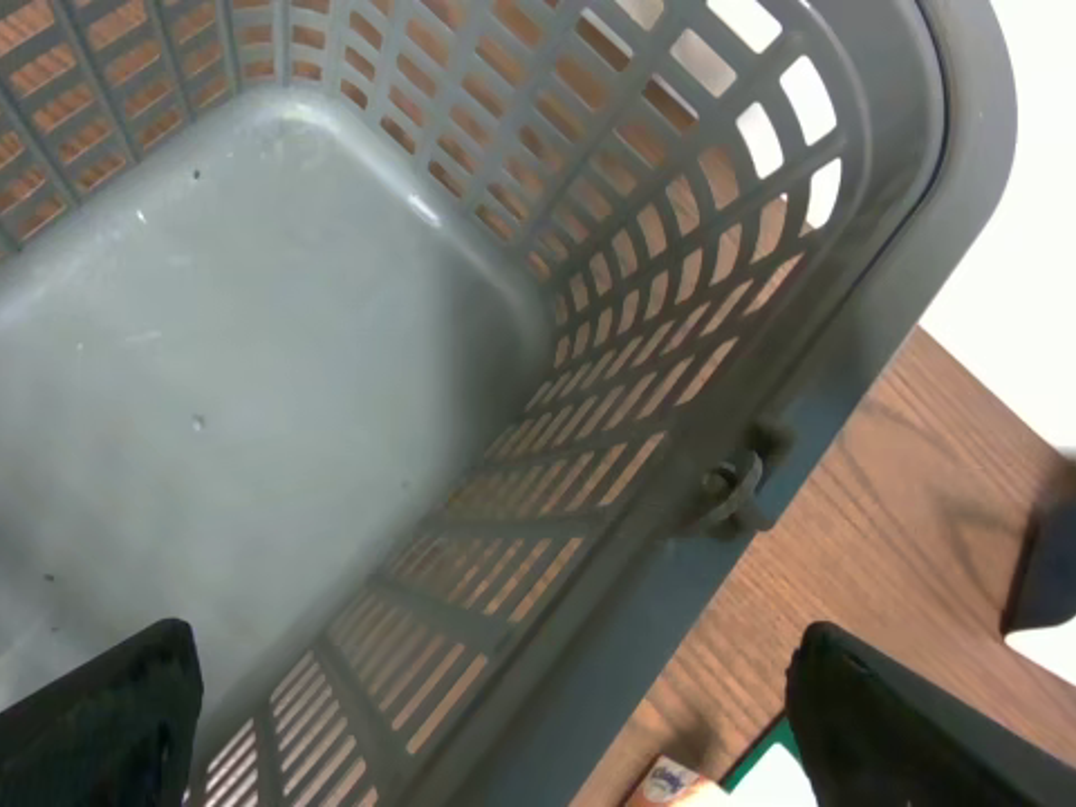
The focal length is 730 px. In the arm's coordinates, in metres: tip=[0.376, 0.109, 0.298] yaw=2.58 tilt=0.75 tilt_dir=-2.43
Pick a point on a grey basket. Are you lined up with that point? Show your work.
Grey basket: at (382, 402)
Spot straight below the gripper: (337, 612)
Error right in the picture ≈ 0.018 m
Error up in the picture ≈ 0.107 m
Picture right, in the arm's axes = (cos(yaw), sin(yaw)) = (cos(2.58), sin(2.58)) = (-0.846, 0.533)
Picture up, in the arm's axes = (-sin(yaw), cos(yaw)) = (-0.533, -0.846)
Move = error right * picture right + error up * picture up = 0.018 * (-0.846, 0.533) + 0.107 * (-0.533, -0.846) = (-0.072, -0.081) m
Goal = tip + move = (0.376, 0.109) + (-0.072, -0.081) = (0.304, 0.028) m
Length of the move = sqrt((-0.072)^2 + (-0.081)^2) = 0.108 m
Lined up (within 0.02 m)? 0.108 >= 0.02, so no
